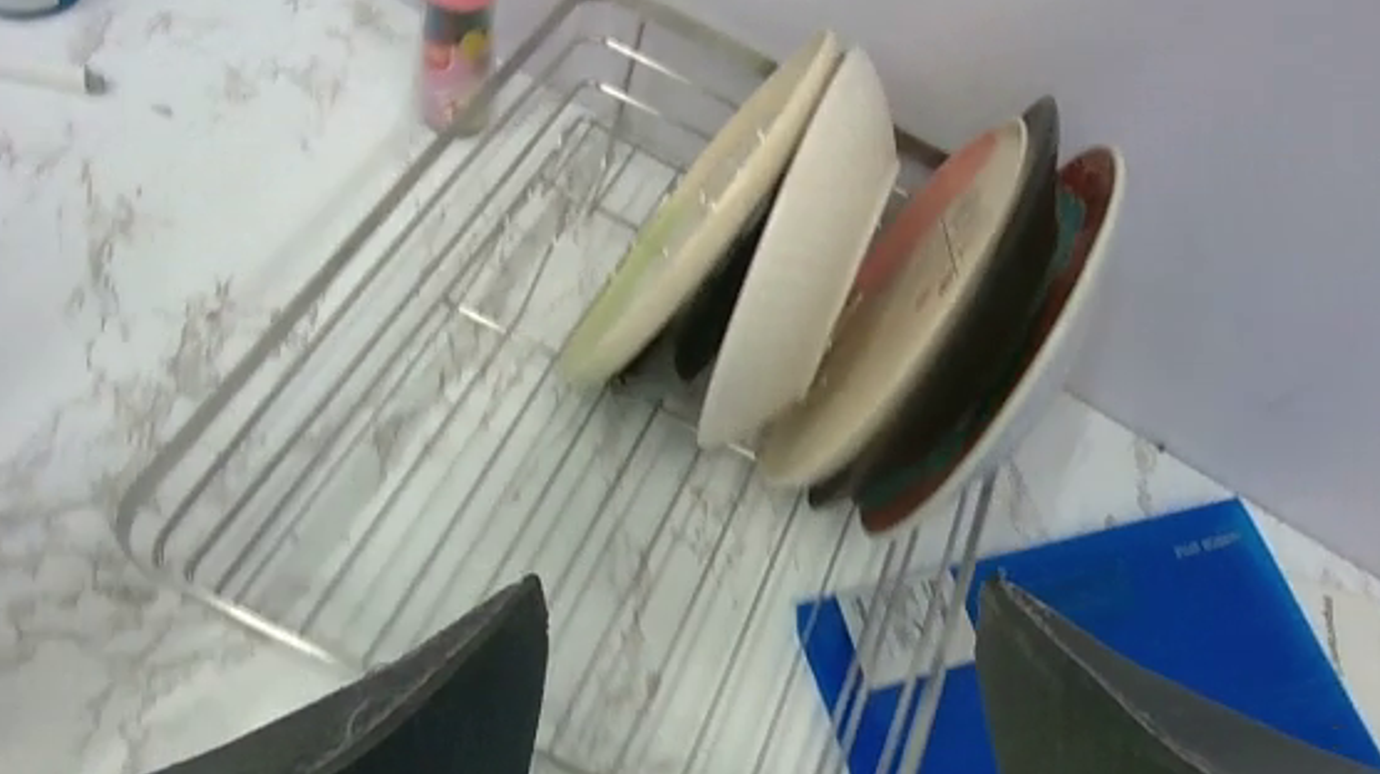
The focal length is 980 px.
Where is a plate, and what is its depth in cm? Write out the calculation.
Position in the image: (636, 303)
Edge pixels: (570, 381), (837, 48)
Size in the image = √((837 - 570)² + (381 - 48)²) = 427 px
True size ≈ 18.4 cm
Distance from the camera = focal length · true size / size in the image = 980 · 18.4 / 427 = 42.2 cm
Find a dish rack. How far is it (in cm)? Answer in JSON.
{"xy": [393, 460], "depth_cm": 49.0}
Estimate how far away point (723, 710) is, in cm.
48.0
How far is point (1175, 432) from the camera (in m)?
0.64
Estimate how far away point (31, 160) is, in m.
0.51
